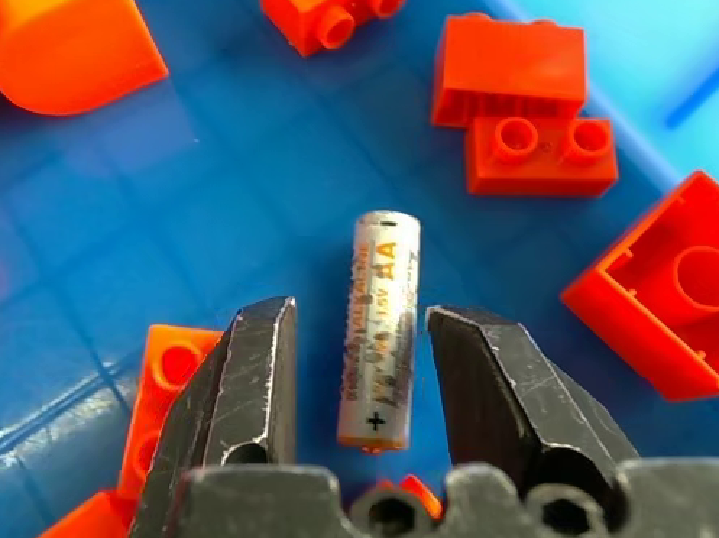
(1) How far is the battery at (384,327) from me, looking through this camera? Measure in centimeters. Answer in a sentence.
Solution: From where the picture was taken, the battery at (384,327) is about 11.4 cm away.
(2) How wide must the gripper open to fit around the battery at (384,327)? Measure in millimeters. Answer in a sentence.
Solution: The span of the battery at (384,327) from edge to edge is 13 mm.
